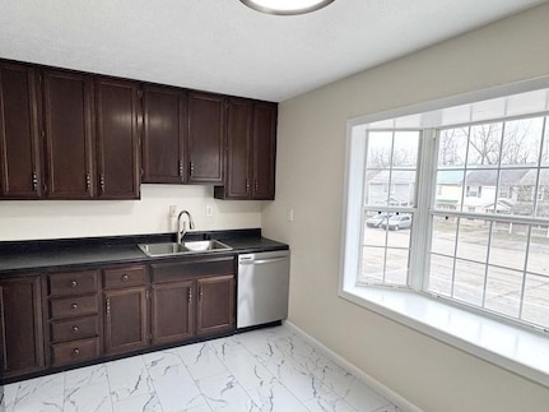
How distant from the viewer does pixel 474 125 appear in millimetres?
2519

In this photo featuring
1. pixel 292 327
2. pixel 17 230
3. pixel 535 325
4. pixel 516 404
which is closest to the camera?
pixel 516 404

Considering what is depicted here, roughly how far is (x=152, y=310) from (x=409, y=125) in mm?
2564

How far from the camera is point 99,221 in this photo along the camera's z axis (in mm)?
3137

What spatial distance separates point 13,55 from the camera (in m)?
2.40

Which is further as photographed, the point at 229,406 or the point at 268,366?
the point at 268,366

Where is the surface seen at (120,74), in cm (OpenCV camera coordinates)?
(-126, -106, 284)

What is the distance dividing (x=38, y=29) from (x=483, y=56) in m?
2.49

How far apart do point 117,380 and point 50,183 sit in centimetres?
162

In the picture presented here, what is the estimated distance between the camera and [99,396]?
2.31 meters

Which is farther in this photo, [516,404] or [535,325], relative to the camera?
[535,325]

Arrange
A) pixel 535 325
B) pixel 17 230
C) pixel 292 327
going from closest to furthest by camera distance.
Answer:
pixel 535 325 < pixel 17 230 < pixel 292 327

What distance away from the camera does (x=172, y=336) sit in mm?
3020

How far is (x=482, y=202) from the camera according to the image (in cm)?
246

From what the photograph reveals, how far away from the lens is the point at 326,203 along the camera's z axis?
3.09 metres

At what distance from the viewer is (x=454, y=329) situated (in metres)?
2.16

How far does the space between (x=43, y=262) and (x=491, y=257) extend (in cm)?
317

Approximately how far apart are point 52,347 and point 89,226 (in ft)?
3.47

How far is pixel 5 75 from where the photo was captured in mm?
2488

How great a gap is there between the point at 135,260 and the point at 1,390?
46.1 inches

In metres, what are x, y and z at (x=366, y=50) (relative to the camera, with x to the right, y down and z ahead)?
(0.57, -0.98, 2.31)

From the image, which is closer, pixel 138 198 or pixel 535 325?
pixel 535 325

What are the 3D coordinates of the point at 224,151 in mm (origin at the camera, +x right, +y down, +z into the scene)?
(-504, -537, 3489)
